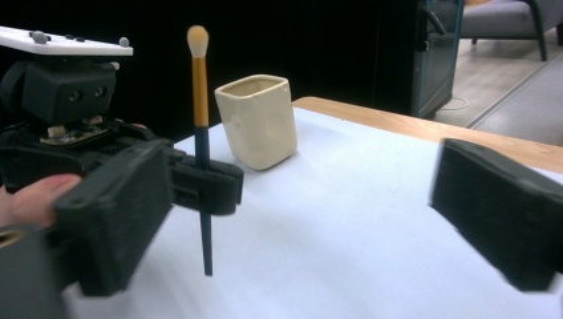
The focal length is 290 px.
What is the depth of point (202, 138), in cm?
15.8
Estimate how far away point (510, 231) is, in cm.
6.6
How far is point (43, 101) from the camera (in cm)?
15.8
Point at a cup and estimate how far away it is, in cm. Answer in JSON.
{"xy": [252, 99], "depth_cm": 33.7}
